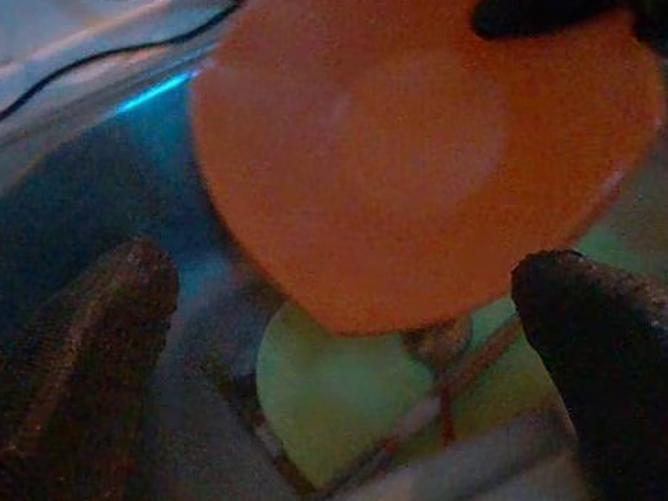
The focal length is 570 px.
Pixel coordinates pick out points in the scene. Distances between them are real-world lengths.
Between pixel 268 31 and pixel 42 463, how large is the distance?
0.284 metres

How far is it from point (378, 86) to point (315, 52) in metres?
0.040

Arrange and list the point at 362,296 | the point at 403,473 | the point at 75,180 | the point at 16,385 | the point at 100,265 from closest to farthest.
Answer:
the point at 16,385, the point at 100,265, the point at 403,473, the point at 362,296, the point at 75,180

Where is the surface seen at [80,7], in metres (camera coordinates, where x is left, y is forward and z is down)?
(0.197, 0.421, -0.189)

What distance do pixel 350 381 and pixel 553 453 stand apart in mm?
233

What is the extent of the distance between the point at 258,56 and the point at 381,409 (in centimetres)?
20.6

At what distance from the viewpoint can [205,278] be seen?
44.0 centimetres

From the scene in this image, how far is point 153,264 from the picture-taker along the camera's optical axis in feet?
0.307

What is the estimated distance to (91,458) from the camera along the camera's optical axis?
69mm

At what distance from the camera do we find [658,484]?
0.229ft

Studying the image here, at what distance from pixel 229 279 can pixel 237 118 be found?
170 mm

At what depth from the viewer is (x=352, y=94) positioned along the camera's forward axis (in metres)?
0.315

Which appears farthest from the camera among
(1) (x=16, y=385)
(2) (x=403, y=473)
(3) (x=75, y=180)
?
(3) (x=75, y=180)

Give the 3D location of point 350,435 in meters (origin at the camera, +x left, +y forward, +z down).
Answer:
(-0.008, 0.309, 0.100)

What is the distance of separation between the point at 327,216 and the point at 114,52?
0.265m

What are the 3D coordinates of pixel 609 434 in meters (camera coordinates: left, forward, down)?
(-0.038, 0.080, 0.025)

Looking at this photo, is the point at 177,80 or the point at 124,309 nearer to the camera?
the point at 124,309

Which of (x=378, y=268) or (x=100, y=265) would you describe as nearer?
(x=100, y=265)

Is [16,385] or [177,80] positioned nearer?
[16,385]

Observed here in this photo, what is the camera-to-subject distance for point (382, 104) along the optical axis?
0.308 meters

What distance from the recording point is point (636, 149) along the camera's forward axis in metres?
0.221

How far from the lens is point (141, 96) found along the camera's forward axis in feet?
1.270

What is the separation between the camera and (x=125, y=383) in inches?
3.13
